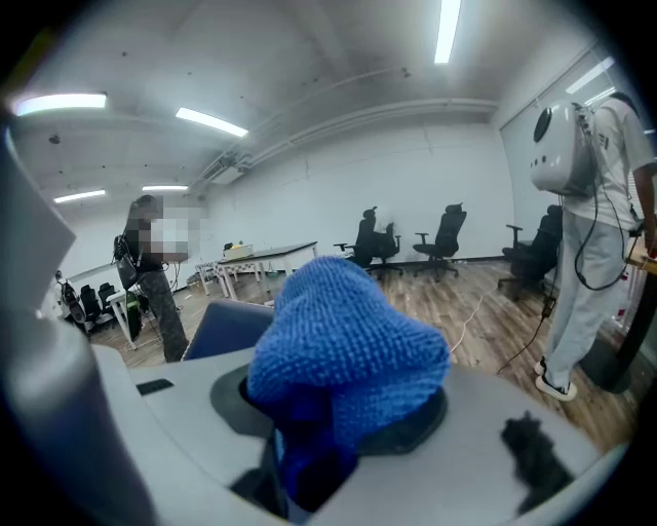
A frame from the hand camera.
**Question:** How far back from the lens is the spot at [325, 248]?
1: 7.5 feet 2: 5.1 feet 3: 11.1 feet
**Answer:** 3

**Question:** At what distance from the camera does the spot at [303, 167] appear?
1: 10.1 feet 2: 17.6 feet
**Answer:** 1

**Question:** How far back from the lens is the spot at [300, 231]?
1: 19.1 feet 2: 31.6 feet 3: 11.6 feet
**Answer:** 3

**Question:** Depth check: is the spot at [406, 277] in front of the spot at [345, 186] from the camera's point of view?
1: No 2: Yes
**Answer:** 2

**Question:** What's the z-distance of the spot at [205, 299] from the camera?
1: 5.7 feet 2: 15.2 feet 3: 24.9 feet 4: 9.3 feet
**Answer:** 4

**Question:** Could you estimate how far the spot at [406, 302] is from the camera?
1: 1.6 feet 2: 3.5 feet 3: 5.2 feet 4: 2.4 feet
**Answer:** 3

